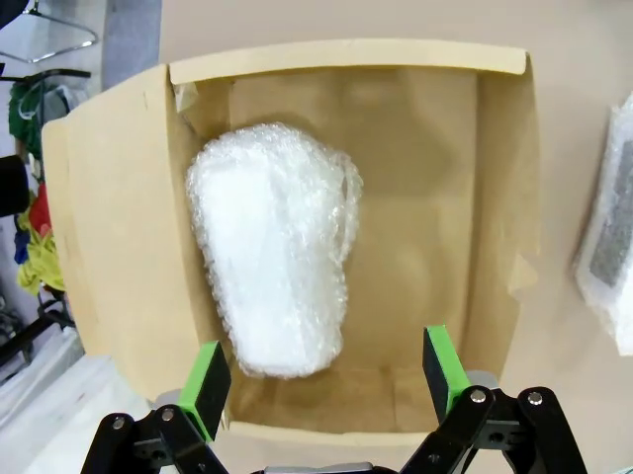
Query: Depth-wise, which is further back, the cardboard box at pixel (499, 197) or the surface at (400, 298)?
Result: The surface at (400, 298)
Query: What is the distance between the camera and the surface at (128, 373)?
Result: 26 cm
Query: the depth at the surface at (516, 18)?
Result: 20 cm
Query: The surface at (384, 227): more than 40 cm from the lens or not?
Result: No
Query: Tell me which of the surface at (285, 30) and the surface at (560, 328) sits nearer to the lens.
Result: The surface at (285, 30)
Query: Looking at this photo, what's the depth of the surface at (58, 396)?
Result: 107 cm
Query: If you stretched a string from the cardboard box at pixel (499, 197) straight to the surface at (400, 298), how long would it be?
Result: 11 cm
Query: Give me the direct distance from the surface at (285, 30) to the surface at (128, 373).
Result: 30 cm
